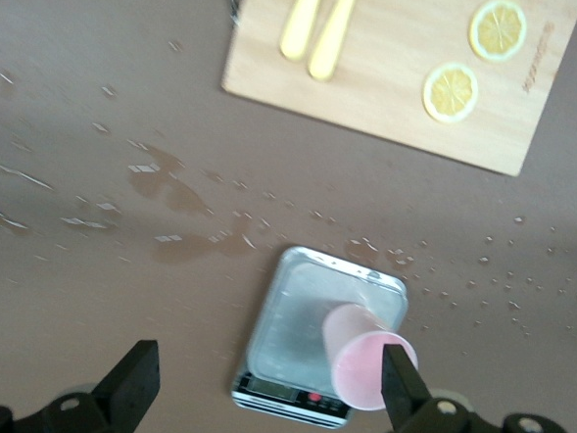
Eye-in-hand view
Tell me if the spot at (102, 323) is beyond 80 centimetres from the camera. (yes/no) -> no
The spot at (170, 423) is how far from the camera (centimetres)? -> 45.4 centimetres from the camera.
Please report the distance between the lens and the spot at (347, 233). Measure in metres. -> Estimated at 0.426 metres.
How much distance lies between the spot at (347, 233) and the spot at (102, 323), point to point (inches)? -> Looks like 11.4 inches.
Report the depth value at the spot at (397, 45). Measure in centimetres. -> Roughly 37.2 centimetres.
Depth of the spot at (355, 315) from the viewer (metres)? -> Somewhere near 0.371 metres.
